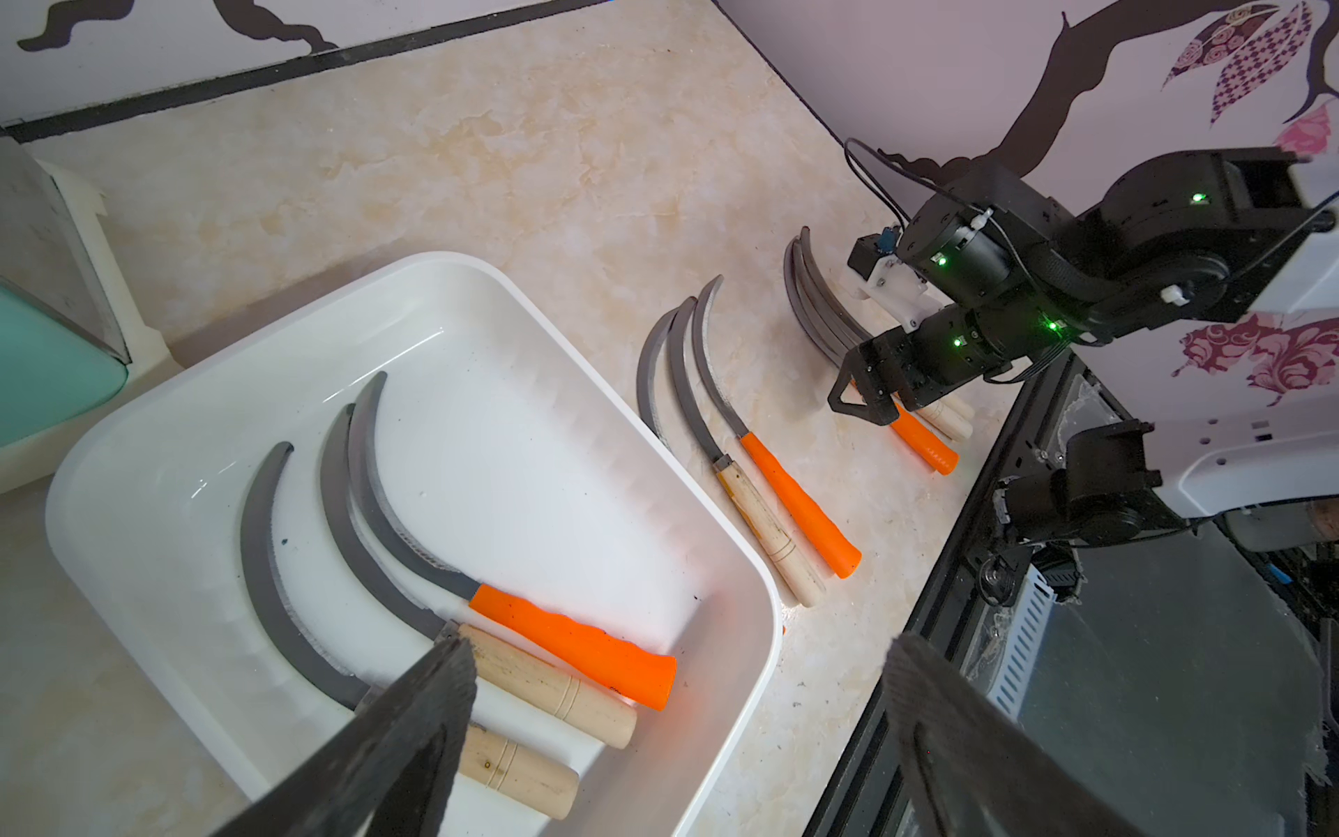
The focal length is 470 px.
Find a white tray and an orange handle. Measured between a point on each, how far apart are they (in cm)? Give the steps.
White tray: pixel (509, 437), depth ~ 35.9 cm
Orange handle: pixel (611, 660), depth ~ 31.6 cm
Gap in the image plane ~ 16.1 cm
Depth gap = 35.9 - 31.6 = 4.3 cm
Distance = sqrt(gap in the image plane**2 + depth gap**2) = sqrt(16.1**2 + 4.3**2) = 16.7 cm
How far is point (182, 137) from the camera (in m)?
0.35
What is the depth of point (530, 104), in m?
0.49
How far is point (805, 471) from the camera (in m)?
0.45
